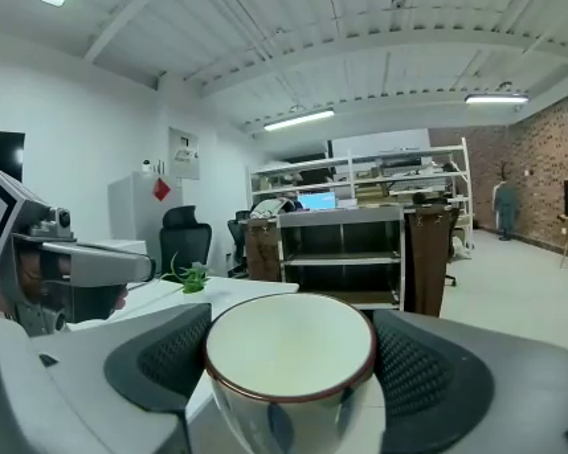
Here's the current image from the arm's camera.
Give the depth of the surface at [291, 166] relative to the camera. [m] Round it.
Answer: 3.48 m
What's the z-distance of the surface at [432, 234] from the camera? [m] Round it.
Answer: 0.98 m
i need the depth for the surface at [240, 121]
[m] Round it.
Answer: 3.61 m
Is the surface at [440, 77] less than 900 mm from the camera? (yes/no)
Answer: no
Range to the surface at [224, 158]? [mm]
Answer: 3230 mm
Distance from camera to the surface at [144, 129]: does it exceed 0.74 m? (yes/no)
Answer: yes
